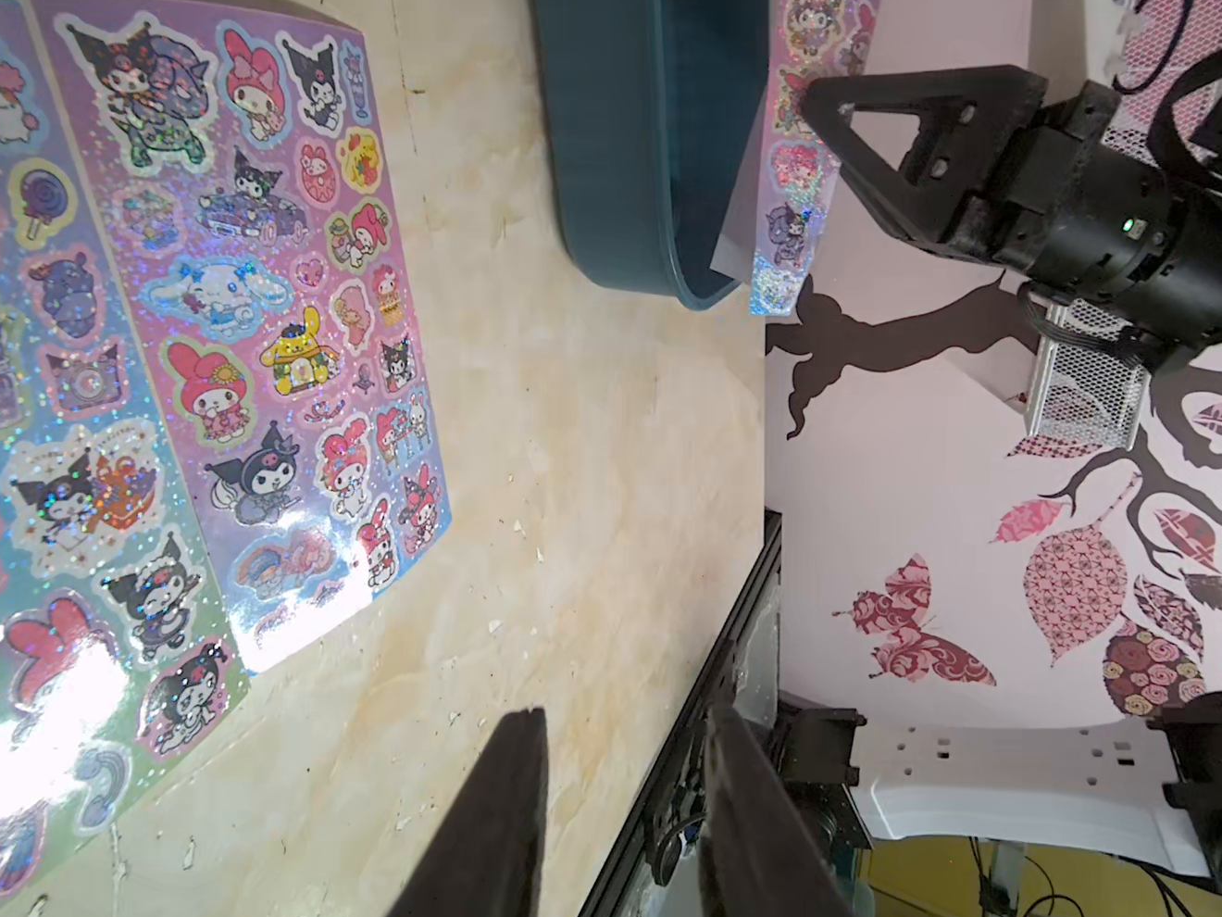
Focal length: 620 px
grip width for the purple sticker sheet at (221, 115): 3.3 inches
